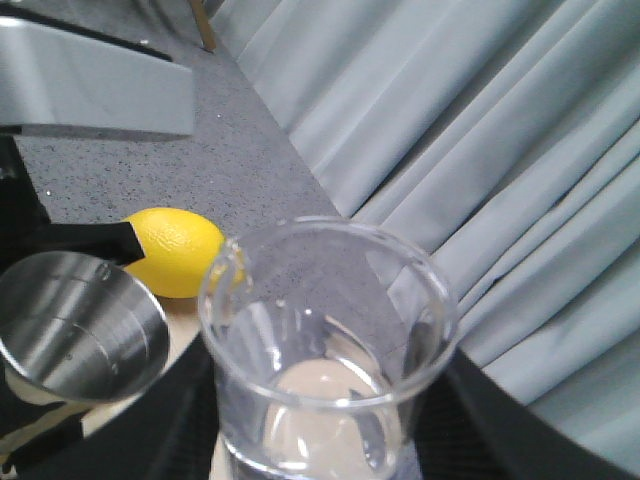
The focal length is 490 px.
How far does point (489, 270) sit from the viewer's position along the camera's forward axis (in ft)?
1.962

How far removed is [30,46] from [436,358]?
10.3 cm

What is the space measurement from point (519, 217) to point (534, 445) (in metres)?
0.541

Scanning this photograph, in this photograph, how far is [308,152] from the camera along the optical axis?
2.604 ft

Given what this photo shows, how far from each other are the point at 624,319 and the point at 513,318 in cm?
11.8

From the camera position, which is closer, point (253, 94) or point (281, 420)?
point (281, 420)

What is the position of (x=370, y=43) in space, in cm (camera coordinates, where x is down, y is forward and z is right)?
(-28.6, 75.6, 7.2)

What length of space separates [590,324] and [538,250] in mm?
94

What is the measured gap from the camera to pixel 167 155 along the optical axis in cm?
55.3

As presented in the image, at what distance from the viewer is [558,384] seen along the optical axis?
1.865 feet

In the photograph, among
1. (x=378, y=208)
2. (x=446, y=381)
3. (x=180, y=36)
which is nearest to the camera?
(x=446, y=381)

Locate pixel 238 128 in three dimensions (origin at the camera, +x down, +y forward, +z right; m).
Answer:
(-0.147, 0.715, -0.124)

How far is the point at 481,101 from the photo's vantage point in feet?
1.980

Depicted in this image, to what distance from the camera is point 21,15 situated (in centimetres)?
10.3

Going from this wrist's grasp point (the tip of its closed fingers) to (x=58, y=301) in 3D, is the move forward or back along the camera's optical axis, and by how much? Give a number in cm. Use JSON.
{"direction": "forward", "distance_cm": 2.5}

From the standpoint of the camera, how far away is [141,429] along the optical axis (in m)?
0.073

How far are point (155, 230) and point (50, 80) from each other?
249mm

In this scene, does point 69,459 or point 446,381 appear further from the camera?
point 446,381

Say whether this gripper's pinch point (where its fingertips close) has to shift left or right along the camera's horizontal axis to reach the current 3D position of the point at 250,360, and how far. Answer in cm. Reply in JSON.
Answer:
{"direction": "left", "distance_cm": 1.8}

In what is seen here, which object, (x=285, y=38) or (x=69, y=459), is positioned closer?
(x=69, y=459)

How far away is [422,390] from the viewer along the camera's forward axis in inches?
3.46

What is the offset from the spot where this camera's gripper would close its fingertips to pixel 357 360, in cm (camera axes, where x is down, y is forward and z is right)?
(0.1, 0.4, 0.8)

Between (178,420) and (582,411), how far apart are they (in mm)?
594

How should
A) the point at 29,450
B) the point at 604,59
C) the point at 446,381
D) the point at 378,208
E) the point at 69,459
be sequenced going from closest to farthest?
the point at 69,459
the point at 446,381
the point at 29,450
the point at 604,59
the point at 378,208

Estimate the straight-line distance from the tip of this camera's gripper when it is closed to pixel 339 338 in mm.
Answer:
7

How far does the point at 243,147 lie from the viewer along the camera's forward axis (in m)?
0.686

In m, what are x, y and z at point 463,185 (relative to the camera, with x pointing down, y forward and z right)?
(-0.056, 0.628, 0.179)
